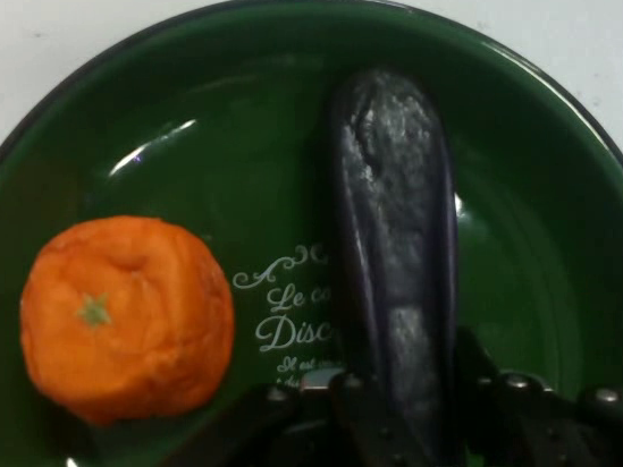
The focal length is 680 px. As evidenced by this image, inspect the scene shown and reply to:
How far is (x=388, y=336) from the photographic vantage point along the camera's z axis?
0.17 meters

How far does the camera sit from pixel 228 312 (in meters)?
0.21

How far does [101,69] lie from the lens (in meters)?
0.22

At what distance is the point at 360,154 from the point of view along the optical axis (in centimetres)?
18.7

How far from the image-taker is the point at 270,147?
237mm

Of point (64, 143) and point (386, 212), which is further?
point (64, 143)

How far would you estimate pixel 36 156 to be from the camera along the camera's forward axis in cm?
21.6

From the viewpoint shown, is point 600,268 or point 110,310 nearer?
point 110,310

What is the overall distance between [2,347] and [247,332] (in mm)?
75

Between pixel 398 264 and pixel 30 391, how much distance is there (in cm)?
12.2

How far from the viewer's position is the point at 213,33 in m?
0.22

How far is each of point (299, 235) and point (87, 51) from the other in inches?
4.07

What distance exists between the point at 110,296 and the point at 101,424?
0.143 feet

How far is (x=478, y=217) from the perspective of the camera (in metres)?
0.23

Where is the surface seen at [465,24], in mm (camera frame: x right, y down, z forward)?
(56, -76, 252)

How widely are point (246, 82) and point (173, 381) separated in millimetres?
107

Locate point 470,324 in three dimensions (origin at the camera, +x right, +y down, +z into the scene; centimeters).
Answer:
(5.1, 3.0, 22.4)

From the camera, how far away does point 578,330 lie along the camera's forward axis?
8.68 inches

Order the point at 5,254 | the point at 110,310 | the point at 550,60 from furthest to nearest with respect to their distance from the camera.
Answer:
the point at 550,60
the point at 5,254
the point at 110,310

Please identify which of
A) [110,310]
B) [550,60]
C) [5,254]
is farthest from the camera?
[550,60]

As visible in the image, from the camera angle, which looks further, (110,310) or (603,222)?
(603,222)

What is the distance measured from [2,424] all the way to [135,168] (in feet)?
0.30

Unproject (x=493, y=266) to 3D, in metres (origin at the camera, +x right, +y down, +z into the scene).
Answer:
(0.060, 0.011, 0.229)
